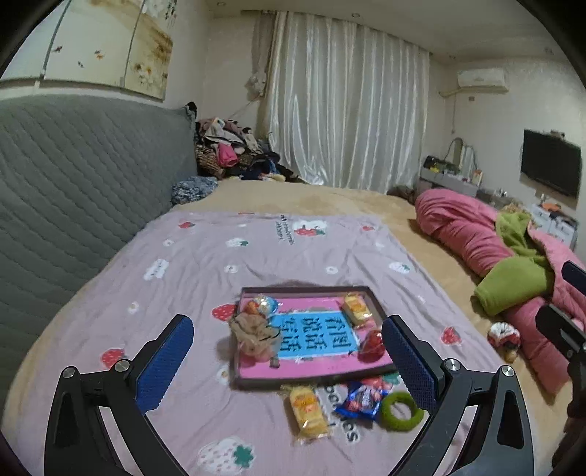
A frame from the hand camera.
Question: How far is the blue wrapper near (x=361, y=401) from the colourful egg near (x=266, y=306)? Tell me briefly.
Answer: Around 24.7 cm.

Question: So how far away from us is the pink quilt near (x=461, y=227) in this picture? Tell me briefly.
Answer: It's 73.3 cm away.

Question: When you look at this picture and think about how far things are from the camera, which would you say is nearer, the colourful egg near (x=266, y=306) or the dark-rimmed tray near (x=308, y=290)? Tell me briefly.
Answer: The colourful egg is nearer the lens.

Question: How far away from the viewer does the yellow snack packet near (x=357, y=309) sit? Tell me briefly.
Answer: About 45.2 cm.

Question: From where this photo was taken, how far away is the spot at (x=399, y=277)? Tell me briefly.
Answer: Roughly 60.2 cm from the viewpoint.

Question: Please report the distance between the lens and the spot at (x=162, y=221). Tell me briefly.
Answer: It's 79.5 cm away.

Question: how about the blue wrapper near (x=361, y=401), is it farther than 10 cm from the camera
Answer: yes

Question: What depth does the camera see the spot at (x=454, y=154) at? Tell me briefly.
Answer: Looks like 255.4 cm.

